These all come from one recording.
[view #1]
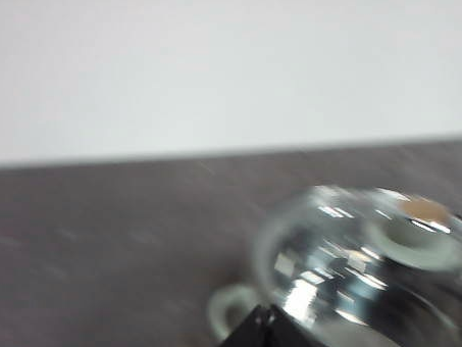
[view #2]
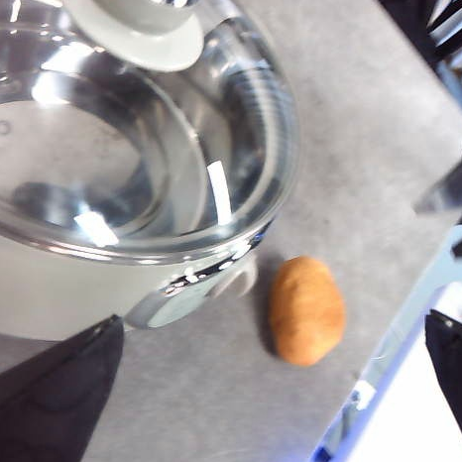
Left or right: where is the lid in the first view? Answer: right
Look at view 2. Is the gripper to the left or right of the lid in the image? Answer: right
